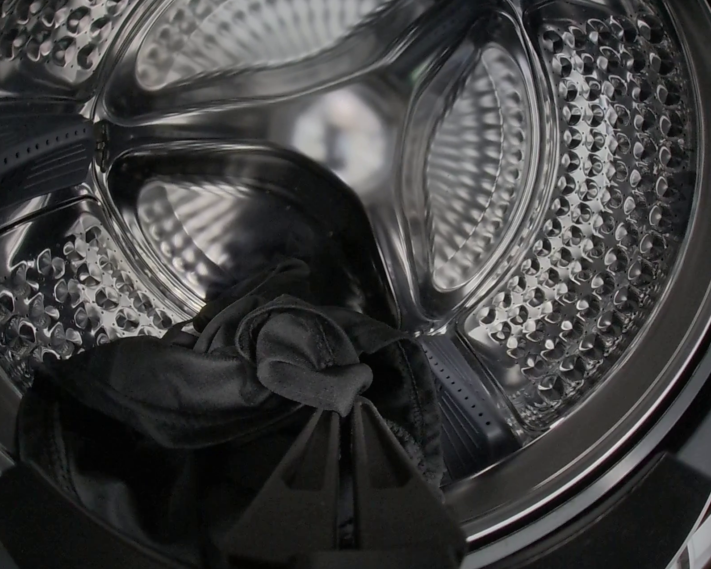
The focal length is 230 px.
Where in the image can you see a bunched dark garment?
(179, 383)

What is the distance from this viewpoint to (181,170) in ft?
0.515

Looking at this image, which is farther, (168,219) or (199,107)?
(168,219)

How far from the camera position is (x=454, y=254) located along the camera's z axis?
26.2cm

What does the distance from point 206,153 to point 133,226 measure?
0.110 meters

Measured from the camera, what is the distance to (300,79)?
0.426ft

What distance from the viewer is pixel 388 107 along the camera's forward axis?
0.149m

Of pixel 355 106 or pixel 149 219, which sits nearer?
pixel 355 106

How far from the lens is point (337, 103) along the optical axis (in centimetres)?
14.3

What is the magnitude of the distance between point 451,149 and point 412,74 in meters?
0.077

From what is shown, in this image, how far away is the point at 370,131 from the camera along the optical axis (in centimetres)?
15.8

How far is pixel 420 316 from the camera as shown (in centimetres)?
27.3

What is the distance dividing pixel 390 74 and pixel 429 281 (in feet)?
0.682

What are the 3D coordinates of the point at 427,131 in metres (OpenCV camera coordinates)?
(0.061, -0.125, 0.164)

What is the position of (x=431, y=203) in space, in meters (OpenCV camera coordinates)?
(0.072, -0.075, 0.206)

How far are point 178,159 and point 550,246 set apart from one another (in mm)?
362

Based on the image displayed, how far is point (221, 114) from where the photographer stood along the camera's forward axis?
0.441ft

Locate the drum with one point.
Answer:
(536, 160)

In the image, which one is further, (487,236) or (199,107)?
(487,236)
